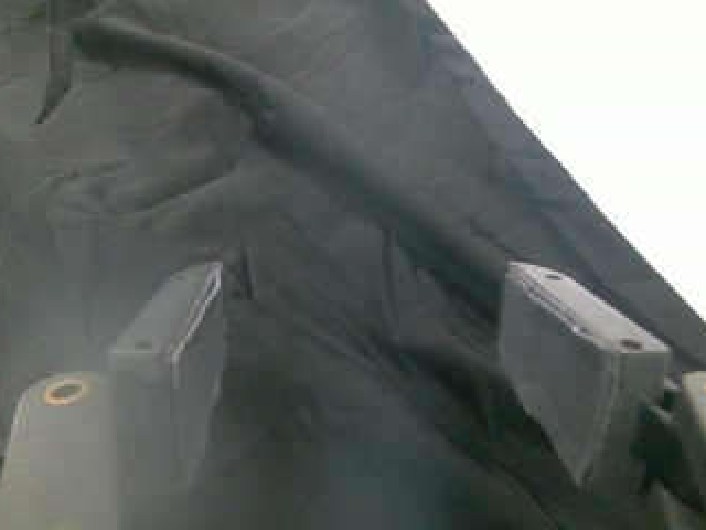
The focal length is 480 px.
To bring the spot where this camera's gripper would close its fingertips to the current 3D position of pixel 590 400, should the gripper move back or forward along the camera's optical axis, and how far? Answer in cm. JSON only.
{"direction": "back", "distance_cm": 3.8}

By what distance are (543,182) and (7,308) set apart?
200 mm

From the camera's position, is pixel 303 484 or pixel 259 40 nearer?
pixel 303 484

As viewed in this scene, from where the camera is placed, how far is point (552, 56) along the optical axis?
0.224 m

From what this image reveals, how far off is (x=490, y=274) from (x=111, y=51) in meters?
0.212

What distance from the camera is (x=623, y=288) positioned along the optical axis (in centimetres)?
16.2

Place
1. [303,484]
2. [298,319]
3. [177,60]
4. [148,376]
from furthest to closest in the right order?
[177,60] → [298,319] → [303,484] → [148,376]

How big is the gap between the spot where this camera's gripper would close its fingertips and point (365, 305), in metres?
0.051

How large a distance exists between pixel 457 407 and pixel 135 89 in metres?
0.201

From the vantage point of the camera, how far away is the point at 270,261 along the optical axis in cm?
17.2

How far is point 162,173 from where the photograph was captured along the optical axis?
19.4 centimetres

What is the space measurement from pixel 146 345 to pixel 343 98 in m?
0.170

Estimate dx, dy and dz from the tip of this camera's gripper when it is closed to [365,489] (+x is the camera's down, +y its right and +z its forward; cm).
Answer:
(5.0, 0.2, 0.9)

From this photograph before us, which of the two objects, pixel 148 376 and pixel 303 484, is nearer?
pixel 148 376

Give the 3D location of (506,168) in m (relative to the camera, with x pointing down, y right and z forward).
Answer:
(-0.037, 0.059, 0.189)

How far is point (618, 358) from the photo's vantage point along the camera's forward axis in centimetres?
6.9

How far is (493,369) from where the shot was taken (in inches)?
5.40

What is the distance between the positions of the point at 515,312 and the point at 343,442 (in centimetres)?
6.2

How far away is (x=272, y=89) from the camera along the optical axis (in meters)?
0.210

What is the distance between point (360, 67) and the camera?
22.0cm

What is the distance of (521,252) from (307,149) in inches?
3.61

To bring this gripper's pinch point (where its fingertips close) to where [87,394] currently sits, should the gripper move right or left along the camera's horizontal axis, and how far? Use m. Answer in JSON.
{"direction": "left", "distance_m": 0.036}

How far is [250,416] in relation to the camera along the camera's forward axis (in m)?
0.138

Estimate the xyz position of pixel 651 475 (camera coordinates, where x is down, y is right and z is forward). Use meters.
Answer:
(0.030, 0.042, 0.071)

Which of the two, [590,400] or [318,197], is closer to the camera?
[590,400]

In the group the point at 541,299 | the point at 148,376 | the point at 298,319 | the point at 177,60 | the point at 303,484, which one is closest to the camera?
the point at 148,376

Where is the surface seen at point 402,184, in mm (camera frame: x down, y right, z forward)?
(-31, 19, 185)
